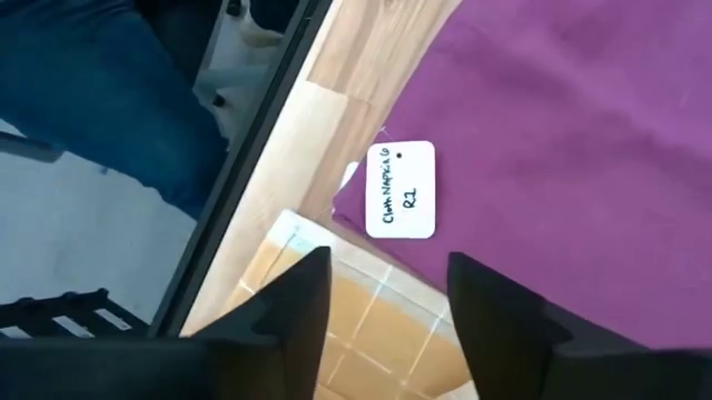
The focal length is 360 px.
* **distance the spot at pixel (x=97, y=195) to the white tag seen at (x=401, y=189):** 132.4 cm
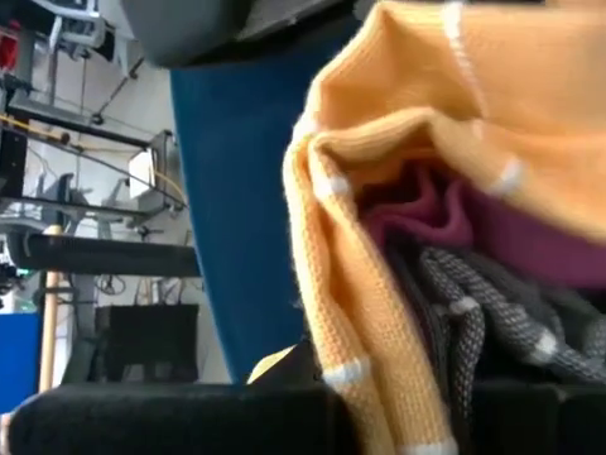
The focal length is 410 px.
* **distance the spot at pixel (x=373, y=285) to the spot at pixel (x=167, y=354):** 278.1 cm
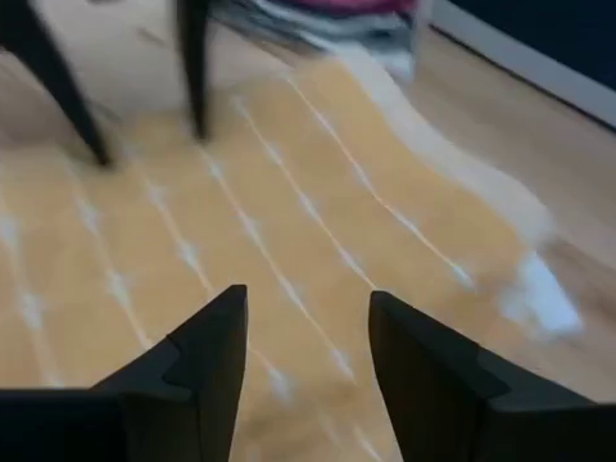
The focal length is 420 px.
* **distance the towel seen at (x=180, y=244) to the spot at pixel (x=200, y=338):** 10.3 cm
